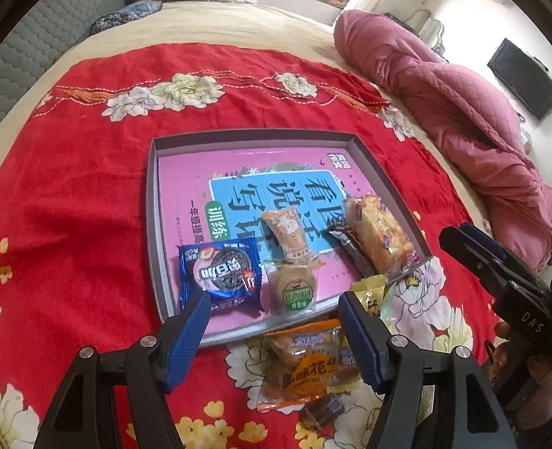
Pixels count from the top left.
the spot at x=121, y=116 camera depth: 0.27 metres
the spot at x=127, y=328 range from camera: 0.15 metres
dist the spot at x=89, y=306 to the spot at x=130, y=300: 0.04 metres
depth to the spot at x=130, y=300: 0.16 metres
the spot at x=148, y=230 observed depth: 0.17 metres
